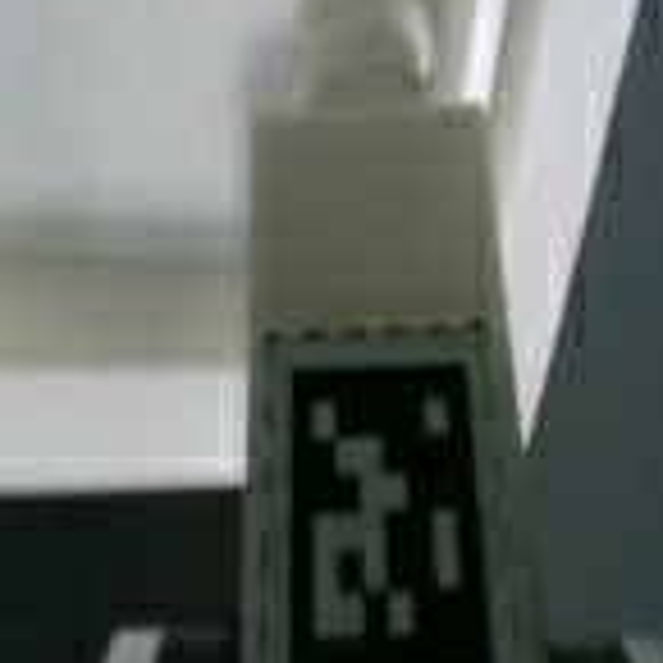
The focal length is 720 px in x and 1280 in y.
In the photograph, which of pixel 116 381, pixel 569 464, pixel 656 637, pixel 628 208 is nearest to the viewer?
pixel 116 381

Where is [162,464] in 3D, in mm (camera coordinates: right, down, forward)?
(-47, 21, 201)

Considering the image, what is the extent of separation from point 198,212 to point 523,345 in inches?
3.59

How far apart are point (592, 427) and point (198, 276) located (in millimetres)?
144

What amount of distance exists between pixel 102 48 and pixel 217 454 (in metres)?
0.068

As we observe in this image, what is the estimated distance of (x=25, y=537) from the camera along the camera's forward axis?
25.2cm

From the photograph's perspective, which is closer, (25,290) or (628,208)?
(25,290)

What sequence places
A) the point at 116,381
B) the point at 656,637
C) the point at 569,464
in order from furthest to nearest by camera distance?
1. the point at 656,637
2. the point at 569,464
3. the point at 116,381

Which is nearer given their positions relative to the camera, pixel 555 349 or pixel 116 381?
pixel 116 381

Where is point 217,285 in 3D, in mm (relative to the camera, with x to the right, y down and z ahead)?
(-31, -7, 198)

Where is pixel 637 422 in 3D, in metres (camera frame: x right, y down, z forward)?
(0.109, 0.018, 0.258)

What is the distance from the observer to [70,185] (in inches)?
7.65

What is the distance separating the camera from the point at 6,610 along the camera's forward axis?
0.879ft

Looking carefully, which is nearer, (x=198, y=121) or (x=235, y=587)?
(x=198, y=121)

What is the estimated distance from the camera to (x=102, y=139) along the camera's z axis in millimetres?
189

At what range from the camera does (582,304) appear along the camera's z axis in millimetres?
232

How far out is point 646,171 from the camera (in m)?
0.213

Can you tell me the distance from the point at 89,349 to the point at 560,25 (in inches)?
4.82

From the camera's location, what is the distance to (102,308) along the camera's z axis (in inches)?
7.56

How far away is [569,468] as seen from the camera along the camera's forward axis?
266mm

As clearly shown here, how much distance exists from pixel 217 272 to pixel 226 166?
1.7cm

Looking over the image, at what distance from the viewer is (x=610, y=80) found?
16.2 cm
